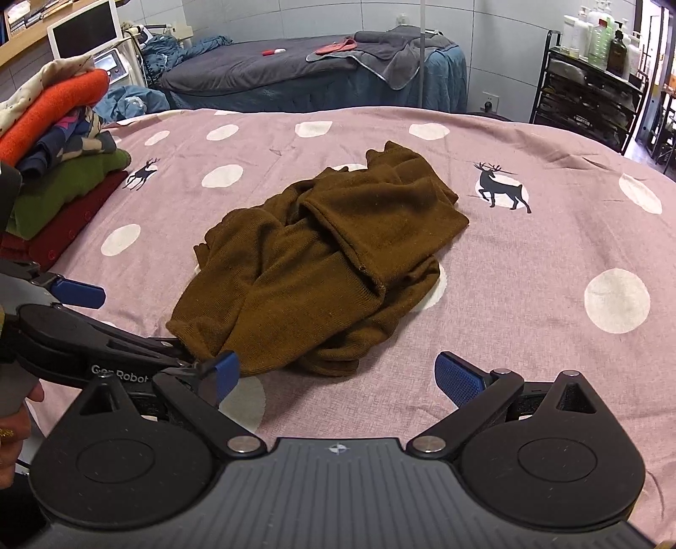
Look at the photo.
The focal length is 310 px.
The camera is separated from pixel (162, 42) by 125.9 cm.
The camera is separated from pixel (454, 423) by 6.2 cm.
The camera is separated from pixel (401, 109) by 51.3 cm.
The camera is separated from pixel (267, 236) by 26.7 cm.
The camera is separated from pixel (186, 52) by 146.4 cm.
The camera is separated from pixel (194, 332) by 20.9 cm.
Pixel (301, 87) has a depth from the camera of 93.9 cm.
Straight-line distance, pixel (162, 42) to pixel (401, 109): 174.6 cm.
